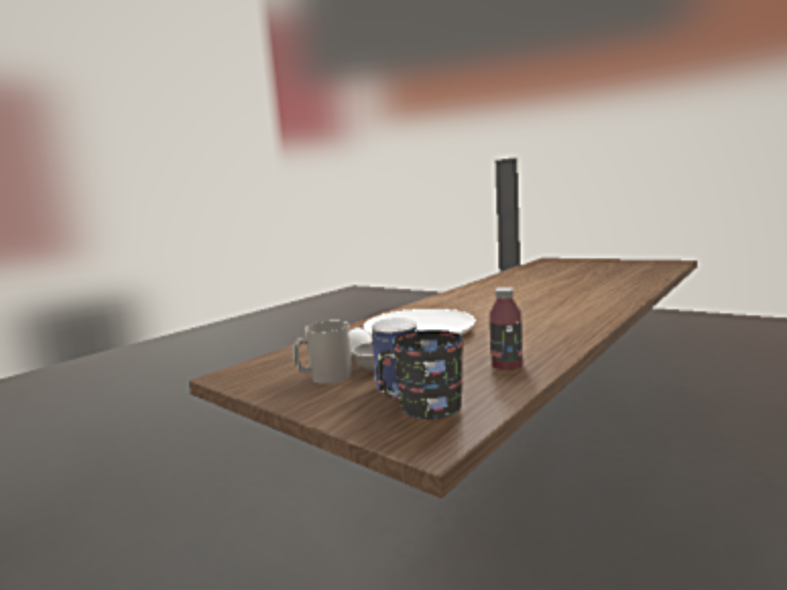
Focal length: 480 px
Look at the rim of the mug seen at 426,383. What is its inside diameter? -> 97 mm.
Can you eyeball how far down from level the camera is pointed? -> 11°.
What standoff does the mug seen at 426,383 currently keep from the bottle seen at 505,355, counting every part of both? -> 133 mm.
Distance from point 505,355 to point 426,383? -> 227 mm.
